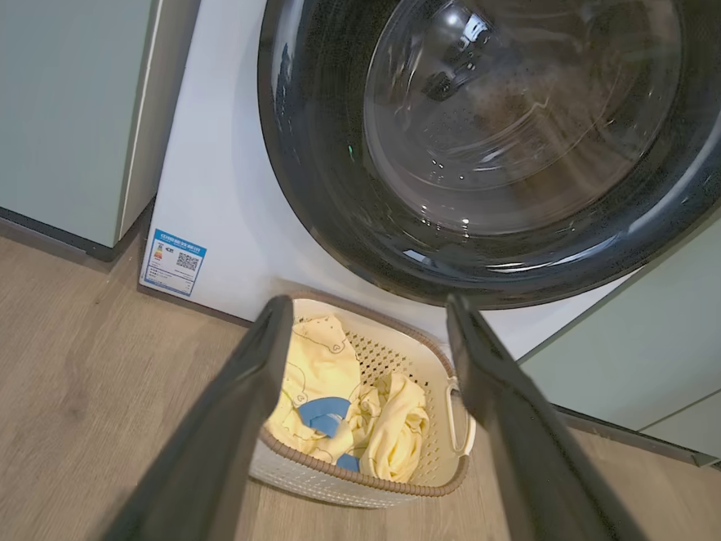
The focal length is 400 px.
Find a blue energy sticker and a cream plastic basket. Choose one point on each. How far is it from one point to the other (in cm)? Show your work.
Blue energy sticker: at (178, 255), depth ≈ 54.8 cm
Cream plastic basket: at (392, 347), depth ≈ 61.7 cm
Gap in the image plane ≈ 33.0 cm
Depth gap = 61.7 − 54.8 = 6.9 cm
Straight-line distance = √(gap in the image plane² + depth gap²) = √(33.0² + 6.9²) = 33.7 cm
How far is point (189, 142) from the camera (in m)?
0.43
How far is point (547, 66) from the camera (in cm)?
37.9
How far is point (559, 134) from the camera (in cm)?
41.8
